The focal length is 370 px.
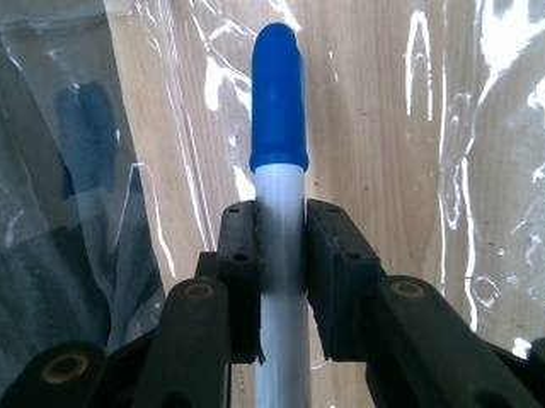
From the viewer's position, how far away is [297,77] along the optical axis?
0.118 metres

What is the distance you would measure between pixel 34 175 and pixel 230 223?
132mm

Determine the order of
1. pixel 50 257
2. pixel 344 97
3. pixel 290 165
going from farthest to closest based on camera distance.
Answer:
1. pixel 50 257
2. pixel 344 97
3. pixel 290 165

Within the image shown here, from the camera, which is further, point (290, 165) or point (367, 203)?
point (367, 203)

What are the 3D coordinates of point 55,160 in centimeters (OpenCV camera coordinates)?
(-10.8, -2.2, 17.6)

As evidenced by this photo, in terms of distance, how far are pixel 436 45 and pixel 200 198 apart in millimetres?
109

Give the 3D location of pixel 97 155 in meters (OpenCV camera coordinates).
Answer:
(-0.088, -0.024, 0.180)

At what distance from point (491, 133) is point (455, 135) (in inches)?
0.45

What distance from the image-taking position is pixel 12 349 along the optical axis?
0.178m

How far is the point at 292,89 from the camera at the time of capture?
11.5cm

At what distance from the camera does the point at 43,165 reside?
174 mm

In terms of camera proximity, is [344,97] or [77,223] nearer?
[344,97]

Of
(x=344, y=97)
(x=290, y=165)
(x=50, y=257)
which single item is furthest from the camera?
(x=50, y=257)

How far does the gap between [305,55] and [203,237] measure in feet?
0.294

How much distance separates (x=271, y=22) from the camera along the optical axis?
5.38 inches

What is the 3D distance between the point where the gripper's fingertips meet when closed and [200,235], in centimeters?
6.9

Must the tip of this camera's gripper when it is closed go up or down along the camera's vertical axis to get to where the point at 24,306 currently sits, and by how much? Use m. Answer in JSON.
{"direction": "down", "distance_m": 0.045}

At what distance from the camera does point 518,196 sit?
138mm

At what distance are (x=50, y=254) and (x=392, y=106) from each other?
0.175 metres

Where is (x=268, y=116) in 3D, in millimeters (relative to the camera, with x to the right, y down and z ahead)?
(-1, -27, 113)

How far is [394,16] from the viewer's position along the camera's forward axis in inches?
5.18

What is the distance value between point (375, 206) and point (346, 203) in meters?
0.011

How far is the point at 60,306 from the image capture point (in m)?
0.192

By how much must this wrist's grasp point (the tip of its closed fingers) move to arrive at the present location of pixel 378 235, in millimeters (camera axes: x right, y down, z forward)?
(41, 4, 40)

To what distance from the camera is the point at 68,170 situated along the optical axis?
0.596 feet

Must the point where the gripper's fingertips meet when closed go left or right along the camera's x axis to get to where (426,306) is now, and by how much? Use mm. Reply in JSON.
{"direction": "right", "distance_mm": 26}

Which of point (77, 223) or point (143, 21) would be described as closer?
point (143, 21)
